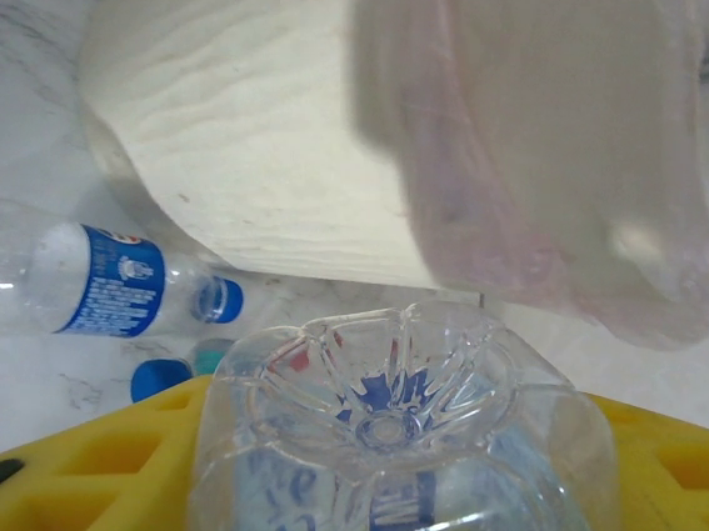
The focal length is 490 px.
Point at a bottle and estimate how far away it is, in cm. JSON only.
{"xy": [395, 482], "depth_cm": 6.1}
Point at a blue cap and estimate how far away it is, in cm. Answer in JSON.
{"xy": [156, 375], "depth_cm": 27.9}
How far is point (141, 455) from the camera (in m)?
0.069
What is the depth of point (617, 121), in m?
0.119
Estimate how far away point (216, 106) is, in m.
0.206
